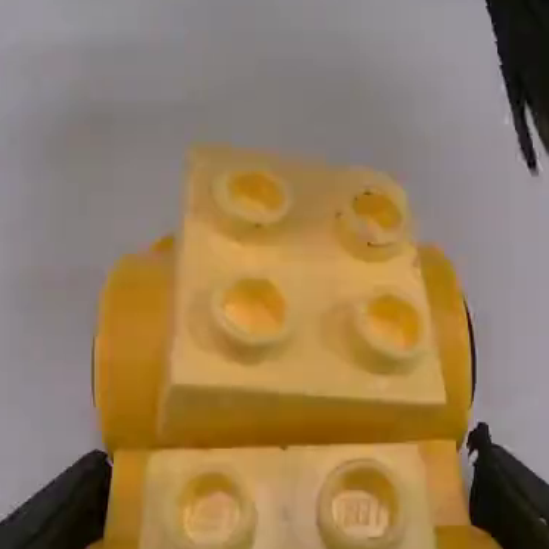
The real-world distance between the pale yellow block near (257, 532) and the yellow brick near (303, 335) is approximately 0.021 m.
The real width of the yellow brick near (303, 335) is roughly 0.029 m.
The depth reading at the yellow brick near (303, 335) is 0.064 m.
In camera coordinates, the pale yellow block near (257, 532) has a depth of 0.058 m.
